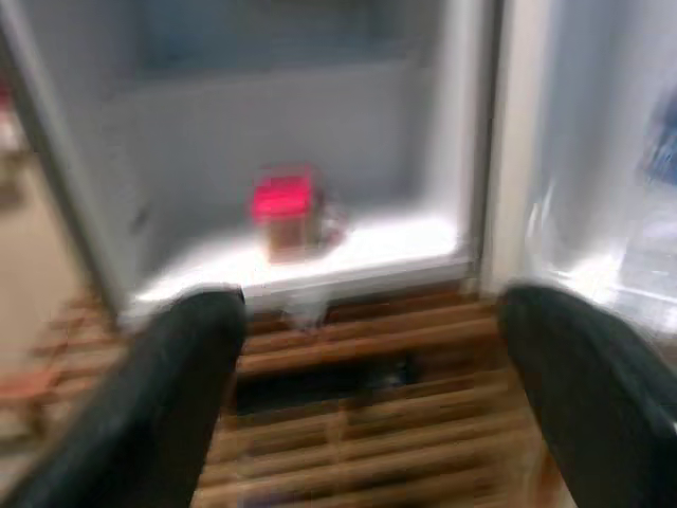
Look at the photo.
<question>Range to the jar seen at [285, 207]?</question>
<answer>I'd say 437 millimetres.</answer>
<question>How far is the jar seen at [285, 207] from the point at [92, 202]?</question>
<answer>171 millimetres or so.</answer>
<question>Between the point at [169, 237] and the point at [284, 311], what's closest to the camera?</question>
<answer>Should be the point at [284, 311].</answer>
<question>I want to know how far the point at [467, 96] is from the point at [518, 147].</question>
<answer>I'd say 95 millimetres.</answer>
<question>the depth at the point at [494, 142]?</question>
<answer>Looks like 366 millimetres.</answer>
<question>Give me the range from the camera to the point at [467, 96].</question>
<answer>The depth is 406 millimetres.</answer>
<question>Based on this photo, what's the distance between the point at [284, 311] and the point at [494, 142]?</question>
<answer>~254 millimetres</answer>
